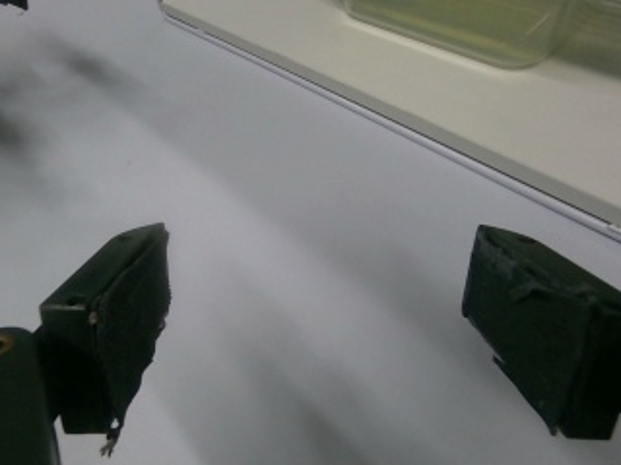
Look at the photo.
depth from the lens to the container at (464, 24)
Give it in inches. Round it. The container at (464, 24) sits about 9 in away.
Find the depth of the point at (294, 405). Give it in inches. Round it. It's roughly 6 in from the lens.
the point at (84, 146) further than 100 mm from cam yes
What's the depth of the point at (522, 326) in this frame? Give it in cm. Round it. Its depth is about 8 cm.
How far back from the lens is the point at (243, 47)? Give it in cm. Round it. The point at (243, 47) sits about 28 cm away.
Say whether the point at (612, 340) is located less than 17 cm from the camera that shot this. yes
